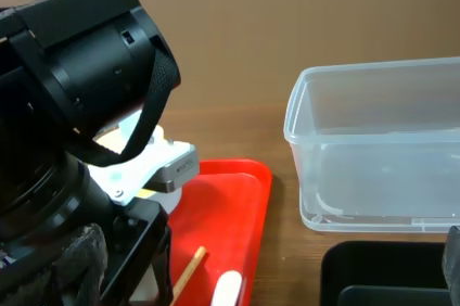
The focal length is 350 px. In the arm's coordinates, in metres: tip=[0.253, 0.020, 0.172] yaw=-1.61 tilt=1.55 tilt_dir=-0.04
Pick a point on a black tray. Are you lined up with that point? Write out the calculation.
Black tray: pixel (380, 275)
Going straight down, the gripper lands: below the picture
Offset right in the picture ≈ 0.061 m
Offset up in the picture ≈ 0.121 m
Picture right, in the arm's axes = (cos(yaw), sin(yaw)) = (cos(-1.61), sin(-1.61)) = (-0.039, -0.999)
Picture up, in the arm's axes = (-sin(yaw), cos(yaw)) = (0.999, -0.039)
Move = offset right × picture right + offset up × picture up = 0.061 × (-0.039, -0.999) + 0.121 × (0.999, -0.039) = (0.118, -0.066) m
Target = tip + move = (0.253, 0.020) + (0.118, -0.066) = (0.371, -0.046) m
Length of the move = √(0.118² + (-0.066)²) = 0.135 m
Lined up (within 0.02 m)? 0.135 ≥ 0.02, so no
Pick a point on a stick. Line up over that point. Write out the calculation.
Stick: pixel (199, 255)
Going straight down, the gripper lands: below the picture
Offset right in the picture ≈ -0.093 m
Offset up in the picture ≈ 0.165 m
Picture right, in the arm's axes = (cos(yaw), sin(yaw)) = (cos(-1.61), sin(-1.61)) = (-0.039, -0.999)
Picture up, in the arm's axes = (-sin(yaw), cos(yaw)) = (0.999, -0.039)
Move = offset right × picture right + offset up × picture up = -0.093 × (-0.039, -0.999) + 0.165 × (0.999, -0.039) = (0.168, 0.086) m
Target = tip + move = (0.253, 0.020) + (0.168, 0.086) = (0.421, 0.106) m
Length of the move = √(0.168² + 0.086²) = 0.189 m
Lined up already (within 0.02 m)? 0.189 ≥ 0.02, so no
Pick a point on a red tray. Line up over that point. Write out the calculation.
Red tray: pixel (218, 216)
Going straight down, the gripper lands: below the picture
Offset right in the picture ≈ -0.084 m
Offset up in the picture ≈ 0.223 m
Picture right, in the arm's axes = (cos(yaw), sin(yaw)) = (cos(-1.61), sin(-1.61)) = (-0.039, -0.999)
Picture up, in the arm's axes = (-sin(yaw), cos(yaw)) = (0.999, -0.039)
Move = offset right × picture right + offset up × picture up = -0.084 × (-0.039, -0.999) + 0.223 × (0.999, -0.039) = (0.226, 0.075) m
Target = tip + move = (0.253, 0.020) + (0.226, 0.075) = (0.479, 0.095) m
Length of the move = √(0.226² + 0.075²) = 0.238 m
Lined up already (within 0.02 m)? 0.238 ≥ 0.02, so no
